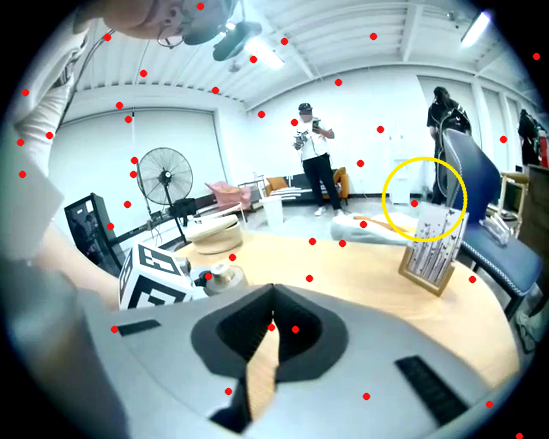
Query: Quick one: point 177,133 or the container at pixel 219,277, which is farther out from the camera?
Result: point 177,133
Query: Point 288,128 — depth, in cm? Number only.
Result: 278
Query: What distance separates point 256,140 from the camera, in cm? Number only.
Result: 329
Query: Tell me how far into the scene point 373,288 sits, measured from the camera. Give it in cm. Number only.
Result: 21
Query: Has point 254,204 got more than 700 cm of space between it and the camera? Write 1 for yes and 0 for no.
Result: 0
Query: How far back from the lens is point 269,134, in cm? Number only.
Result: 305
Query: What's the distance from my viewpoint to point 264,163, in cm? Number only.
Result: 344
